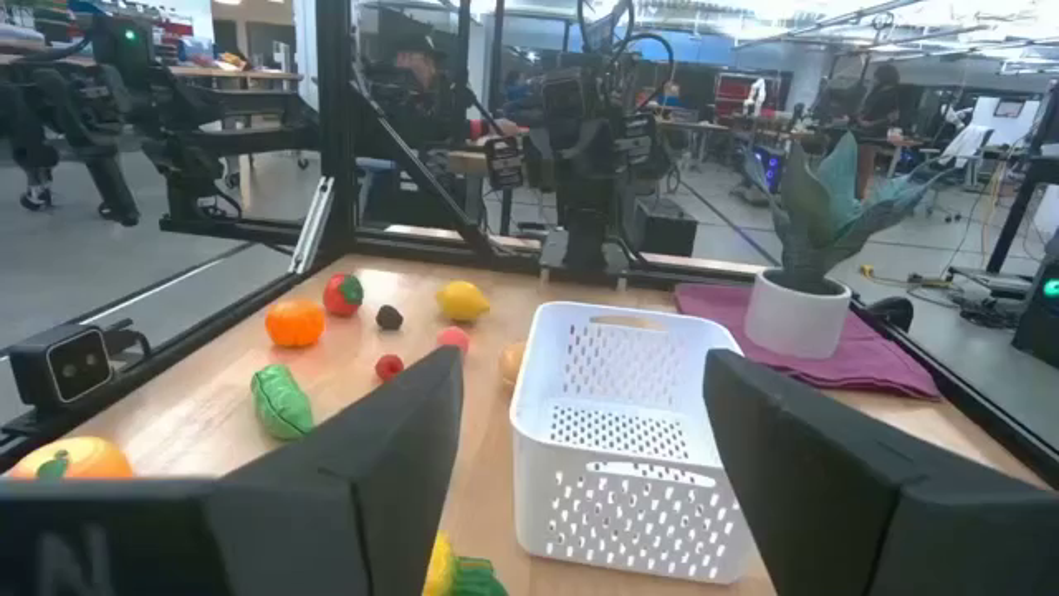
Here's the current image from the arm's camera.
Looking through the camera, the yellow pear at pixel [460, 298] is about 0.594m away.
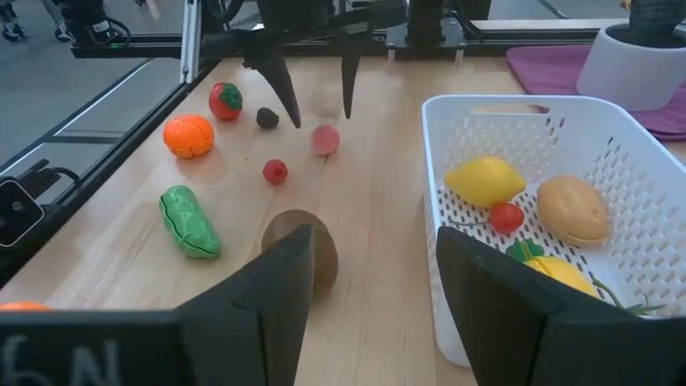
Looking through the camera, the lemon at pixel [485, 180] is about 0.286m away.
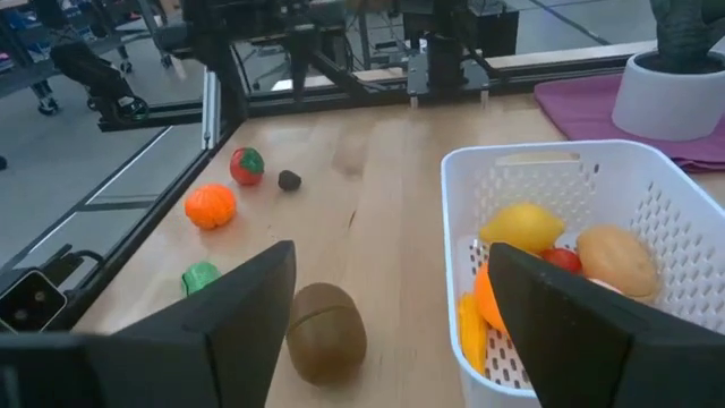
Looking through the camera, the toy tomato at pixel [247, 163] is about 0.439m away.
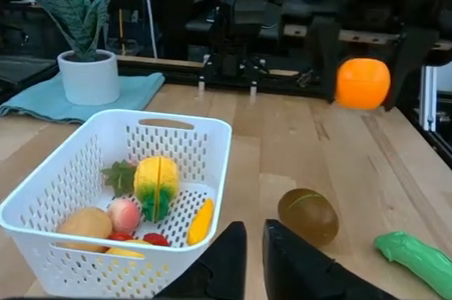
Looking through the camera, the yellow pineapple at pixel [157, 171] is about 0.336m away.
